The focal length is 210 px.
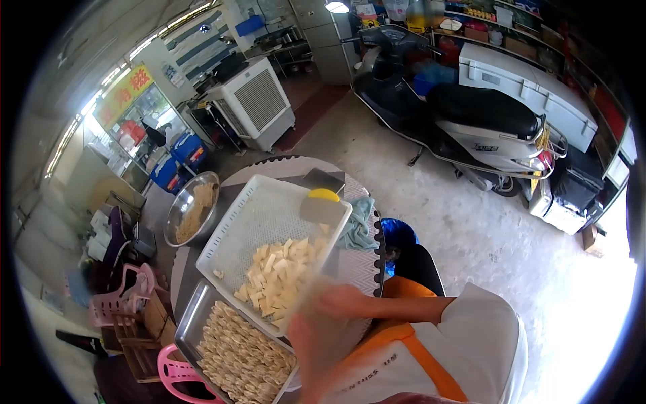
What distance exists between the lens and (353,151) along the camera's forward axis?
1.87 meters

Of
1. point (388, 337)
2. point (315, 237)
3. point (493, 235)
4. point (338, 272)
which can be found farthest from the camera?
point (493, 235)

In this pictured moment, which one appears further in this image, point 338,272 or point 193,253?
point 193,253

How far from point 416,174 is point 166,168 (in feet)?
7.80

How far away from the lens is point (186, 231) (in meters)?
0.81

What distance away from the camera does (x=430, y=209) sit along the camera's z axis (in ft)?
4.37

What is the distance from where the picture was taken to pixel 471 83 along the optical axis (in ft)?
3.16

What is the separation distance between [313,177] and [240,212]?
0.33 meters

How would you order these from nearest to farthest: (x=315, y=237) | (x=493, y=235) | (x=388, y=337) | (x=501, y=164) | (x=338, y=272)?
(x=388, y=337) → (x=338, y=272) → (x=315, y=237) → (x=501, y=164) → (x=493, y=235)

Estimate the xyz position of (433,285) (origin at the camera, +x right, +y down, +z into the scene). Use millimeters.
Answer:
(352, 240, 587)

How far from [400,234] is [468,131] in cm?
71.2

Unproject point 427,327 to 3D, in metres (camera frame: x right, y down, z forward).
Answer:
(0.151, 0.174, 0.250)

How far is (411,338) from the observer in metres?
0.24

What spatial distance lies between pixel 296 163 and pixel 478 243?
1221 millimetres

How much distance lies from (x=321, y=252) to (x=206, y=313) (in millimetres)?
522

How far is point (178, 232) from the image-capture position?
0.79 m

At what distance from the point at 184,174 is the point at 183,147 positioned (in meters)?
0.30

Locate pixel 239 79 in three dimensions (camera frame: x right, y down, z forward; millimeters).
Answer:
(-754, -1154, 1400)

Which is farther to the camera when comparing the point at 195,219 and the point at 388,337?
the point at 195,219

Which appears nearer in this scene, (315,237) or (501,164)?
(315,237)

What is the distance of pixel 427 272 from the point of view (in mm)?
641

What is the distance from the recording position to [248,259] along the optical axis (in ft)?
2.25

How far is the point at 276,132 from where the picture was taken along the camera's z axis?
1964 millimetres
